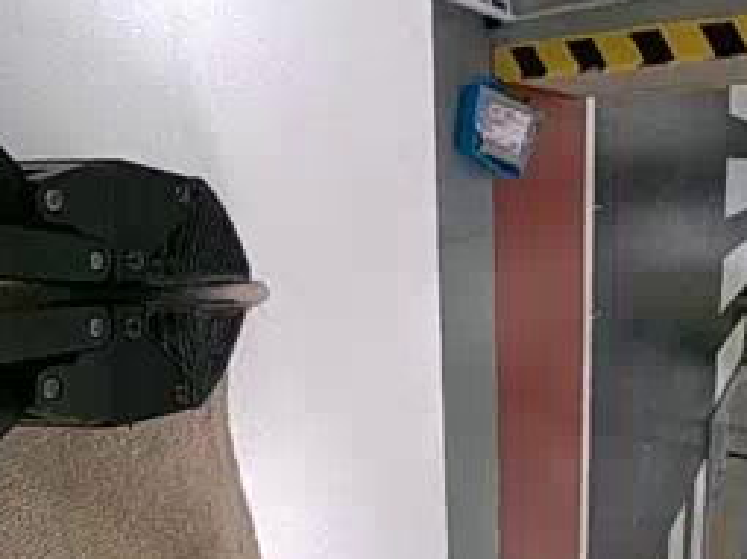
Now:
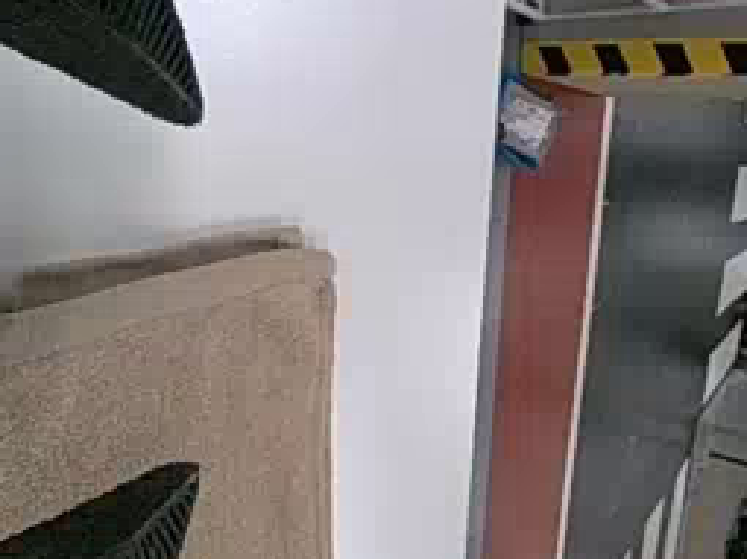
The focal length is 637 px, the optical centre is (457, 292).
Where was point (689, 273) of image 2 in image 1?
[688, 273]
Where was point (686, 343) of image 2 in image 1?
[692, 343]
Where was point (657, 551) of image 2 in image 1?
out of view
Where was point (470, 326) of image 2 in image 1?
[425, 360]
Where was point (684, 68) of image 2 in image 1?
[663, 56]
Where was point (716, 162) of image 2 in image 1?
[704, 156]
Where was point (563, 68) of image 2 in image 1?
[538, 69]
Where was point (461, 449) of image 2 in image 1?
[430, 520]
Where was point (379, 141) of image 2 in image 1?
[249, 114]
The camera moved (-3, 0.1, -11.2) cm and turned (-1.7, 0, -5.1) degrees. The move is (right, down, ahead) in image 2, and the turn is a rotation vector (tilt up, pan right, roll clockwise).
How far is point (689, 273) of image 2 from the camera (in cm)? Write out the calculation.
Same point in image 1: (688, 273)
Lens distortion: small
Corrected for the turn = (688, 273) rotated by (1.7, 0, 5.1) degrees = (690, 275)
Shift in y = 275 - 273 = 2 px, too small to triangulate
Depth: about 498.9 cm
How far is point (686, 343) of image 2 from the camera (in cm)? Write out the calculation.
Same point in image 1: (692, 343)
Lens distortion: small
Corrected for the turn = (692, 343) rotated by (1.7, 0, 5.1) degrees = (687, 345)
Shift in y = 345 - 343 = 2 px, too small to triangulate
Depth: about 529.9 cm
